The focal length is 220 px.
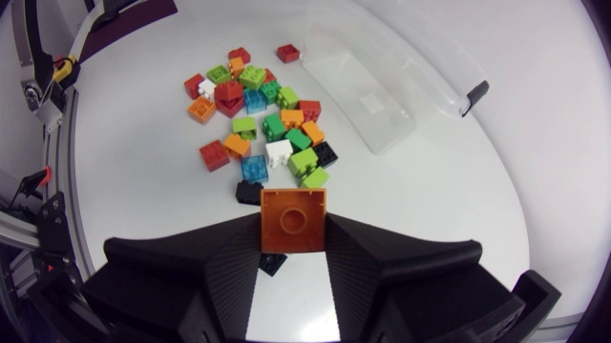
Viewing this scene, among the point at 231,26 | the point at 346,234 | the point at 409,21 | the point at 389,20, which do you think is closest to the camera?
the point at 346,234

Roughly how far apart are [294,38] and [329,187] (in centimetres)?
33.9

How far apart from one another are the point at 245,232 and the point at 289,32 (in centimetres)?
48.4

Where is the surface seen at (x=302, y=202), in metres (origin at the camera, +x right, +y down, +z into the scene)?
(0.003, 0.020, 0.104)

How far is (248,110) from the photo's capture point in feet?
1.038

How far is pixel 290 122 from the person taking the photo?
299mm

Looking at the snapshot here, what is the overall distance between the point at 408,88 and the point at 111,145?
44.3cm

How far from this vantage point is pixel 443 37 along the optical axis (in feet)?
0.824

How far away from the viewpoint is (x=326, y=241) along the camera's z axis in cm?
9.7

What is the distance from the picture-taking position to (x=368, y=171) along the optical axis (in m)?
0.317

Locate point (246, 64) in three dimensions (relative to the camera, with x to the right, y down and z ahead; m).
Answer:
(-0.094, -0.181, 0.373)

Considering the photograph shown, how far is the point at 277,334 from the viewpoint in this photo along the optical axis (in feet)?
0.673

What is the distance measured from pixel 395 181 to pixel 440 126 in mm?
203

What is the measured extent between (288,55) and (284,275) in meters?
0.360

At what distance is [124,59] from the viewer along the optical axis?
34.7cm

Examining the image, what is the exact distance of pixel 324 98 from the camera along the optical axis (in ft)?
1.191

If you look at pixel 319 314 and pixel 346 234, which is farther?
pixel 319 314

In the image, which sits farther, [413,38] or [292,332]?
[413,38]

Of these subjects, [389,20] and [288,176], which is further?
[389,20]

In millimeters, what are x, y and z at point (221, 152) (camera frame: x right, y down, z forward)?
(-98, -10, 273)

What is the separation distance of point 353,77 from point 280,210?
0.242 m

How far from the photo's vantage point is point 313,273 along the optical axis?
0.806ft

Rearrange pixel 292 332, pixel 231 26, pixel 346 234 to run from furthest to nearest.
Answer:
pixel 231 26 > pixel 292 332 > pixel 346 234
